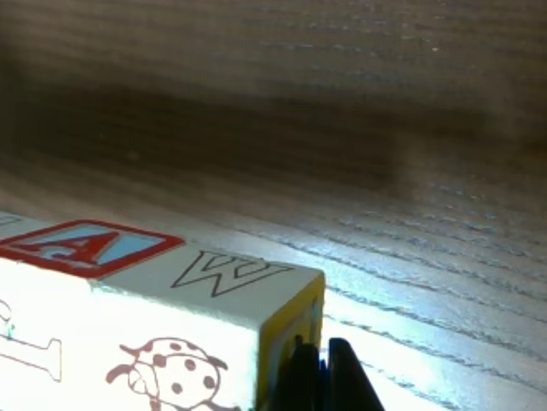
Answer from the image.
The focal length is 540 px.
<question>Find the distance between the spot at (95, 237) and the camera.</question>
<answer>around 119 millimeters</answer>
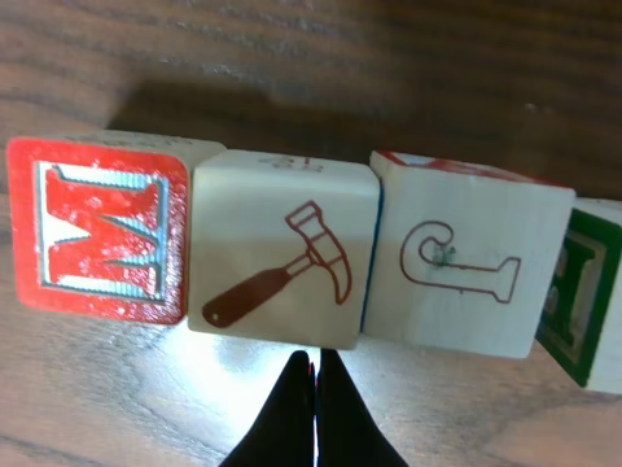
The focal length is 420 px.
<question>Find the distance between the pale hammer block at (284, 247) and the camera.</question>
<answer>around 69 millimeters</answer>
